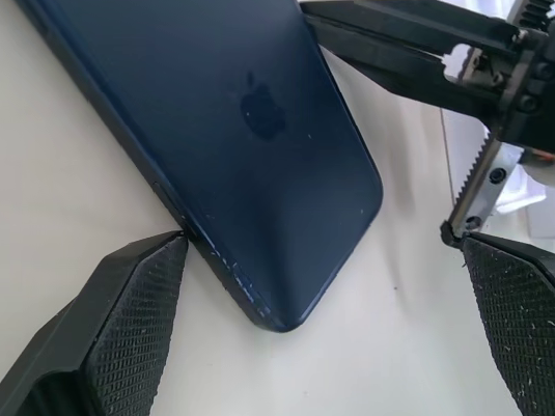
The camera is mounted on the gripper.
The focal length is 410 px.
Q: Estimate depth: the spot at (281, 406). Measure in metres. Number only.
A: 0.117
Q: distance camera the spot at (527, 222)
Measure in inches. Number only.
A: 11.6
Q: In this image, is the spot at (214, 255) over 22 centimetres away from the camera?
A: No
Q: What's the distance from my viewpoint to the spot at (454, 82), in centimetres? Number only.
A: 12.8
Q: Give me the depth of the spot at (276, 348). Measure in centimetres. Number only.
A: 11.7
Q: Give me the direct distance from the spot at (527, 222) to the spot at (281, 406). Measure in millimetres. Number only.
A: 261
